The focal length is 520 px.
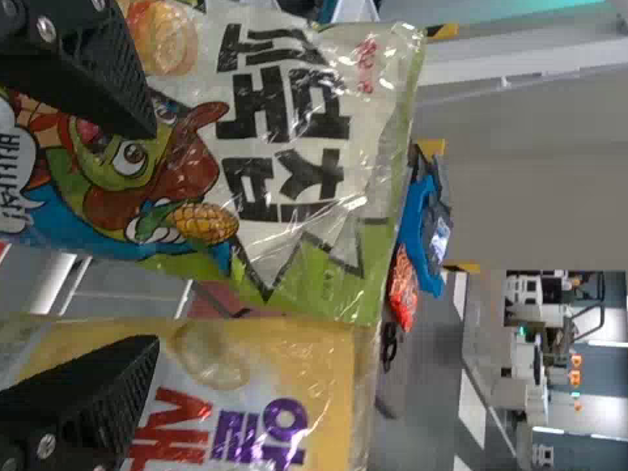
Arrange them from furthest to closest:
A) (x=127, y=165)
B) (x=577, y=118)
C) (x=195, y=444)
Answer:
(x=577, y=118) → (x=127, y=165) → (x=195, y=444)

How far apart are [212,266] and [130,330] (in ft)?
0.123

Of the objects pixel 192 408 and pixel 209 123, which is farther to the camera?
pixel 209 123

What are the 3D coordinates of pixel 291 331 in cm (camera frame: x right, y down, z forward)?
(-0.8, 3.5, 19.0)

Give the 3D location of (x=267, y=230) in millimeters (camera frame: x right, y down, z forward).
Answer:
(-17, -2, 192)

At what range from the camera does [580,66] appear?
0.776 feet

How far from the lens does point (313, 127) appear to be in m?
0.204

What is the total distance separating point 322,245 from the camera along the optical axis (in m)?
0.190

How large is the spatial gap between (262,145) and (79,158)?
0.222 feet

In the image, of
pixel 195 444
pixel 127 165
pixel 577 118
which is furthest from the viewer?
pixel 577 118

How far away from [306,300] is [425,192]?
1309 millimetres

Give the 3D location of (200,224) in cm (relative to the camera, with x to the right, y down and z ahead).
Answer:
(-4.1, -0.4, 19.0)

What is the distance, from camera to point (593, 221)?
1707mm

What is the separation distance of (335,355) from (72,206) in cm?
11.2

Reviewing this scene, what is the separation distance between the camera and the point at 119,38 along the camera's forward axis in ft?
0.413

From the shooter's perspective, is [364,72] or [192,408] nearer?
[192,408]

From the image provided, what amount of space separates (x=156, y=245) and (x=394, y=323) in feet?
4.152

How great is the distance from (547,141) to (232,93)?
1.562 meters

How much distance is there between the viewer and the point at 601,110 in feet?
4.831

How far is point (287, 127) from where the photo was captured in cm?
20.2

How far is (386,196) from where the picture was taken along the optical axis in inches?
7.74

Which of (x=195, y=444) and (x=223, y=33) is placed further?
(x=223, y=33)

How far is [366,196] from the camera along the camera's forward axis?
196 millimetres
